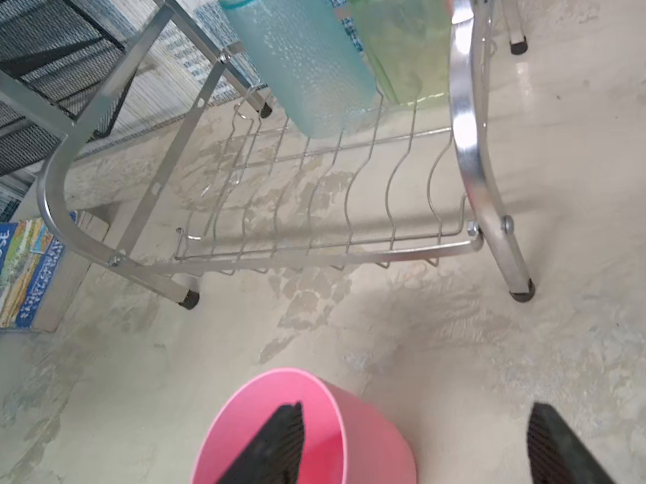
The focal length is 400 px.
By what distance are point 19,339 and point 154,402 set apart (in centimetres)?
26.6

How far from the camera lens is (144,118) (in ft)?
2.235

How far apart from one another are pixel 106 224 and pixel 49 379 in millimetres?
175

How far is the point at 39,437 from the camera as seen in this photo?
0.458 meters

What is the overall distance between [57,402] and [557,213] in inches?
19.22

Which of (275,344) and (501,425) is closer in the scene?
(501,425)

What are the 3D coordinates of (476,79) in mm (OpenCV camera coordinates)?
(71, -70, 169)

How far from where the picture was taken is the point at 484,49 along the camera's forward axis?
18.3cm

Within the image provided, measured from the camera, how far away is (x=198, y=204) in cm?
50.0

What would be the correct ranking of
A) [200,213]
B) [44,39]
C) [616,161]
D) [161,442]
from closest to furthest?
1. [616,161]
2. [161,442]
3. [200,213]
4. [44,39]

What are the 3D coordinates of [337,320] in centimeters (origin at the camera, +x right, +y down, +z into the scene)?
(1.5, 5.7, 32.2)

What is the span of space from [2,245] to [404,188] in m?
0.564

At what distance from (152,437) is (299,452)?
0.317 m

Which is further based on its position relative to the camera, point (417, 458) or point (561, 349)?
point (417, 458)

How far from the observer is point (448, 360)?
0.258 meters

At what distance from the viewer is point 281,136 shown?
47.1 centimetres

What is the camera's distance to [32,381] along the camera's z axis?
509mm

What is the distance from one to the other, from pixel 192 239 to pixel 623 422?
0.418 m

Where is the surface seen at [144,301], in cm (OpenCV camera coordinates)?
(-17.3, 5.5, 46.9)

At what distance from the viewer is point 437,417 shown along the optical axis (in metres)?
0.248

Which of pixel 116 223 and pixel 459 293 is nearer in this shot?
pixel 459 293

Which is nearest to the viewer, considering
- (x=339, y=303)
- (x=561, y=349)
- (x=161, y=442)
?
(x=561, y=349)

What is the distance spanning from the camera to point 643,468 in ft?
0.584
